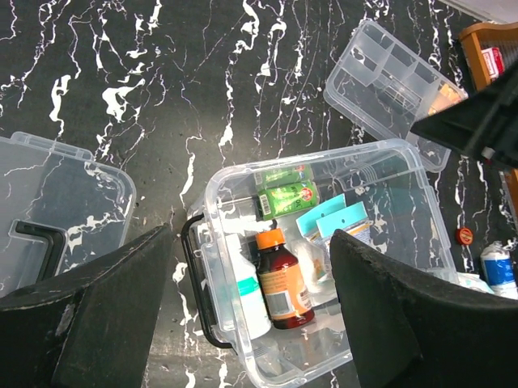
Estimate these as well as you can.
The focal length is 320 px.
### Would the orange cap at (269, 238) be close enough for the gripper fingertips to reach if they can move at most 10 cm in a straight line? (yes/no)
No

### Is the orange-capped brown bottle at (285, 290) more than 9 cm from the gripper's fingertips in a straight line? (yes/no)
Yes

